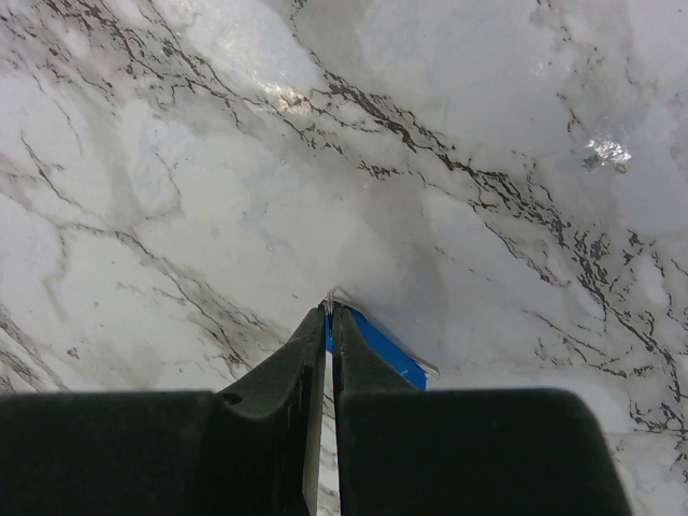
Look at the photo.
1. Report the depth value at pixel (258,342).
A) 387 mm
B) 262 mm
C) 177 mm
C
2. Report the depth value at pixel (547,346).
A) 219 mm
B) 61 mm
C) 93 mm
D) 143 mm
D
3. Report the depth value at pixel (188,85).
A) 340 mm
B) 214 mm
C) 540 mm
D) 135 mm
D
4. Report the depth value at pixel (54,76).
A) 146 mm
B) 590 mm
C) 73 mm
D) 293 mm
A
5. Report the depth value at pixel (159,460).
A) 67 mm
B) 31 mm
B
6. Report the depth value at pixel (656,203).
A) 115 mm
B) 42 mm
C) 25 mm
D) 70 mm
A
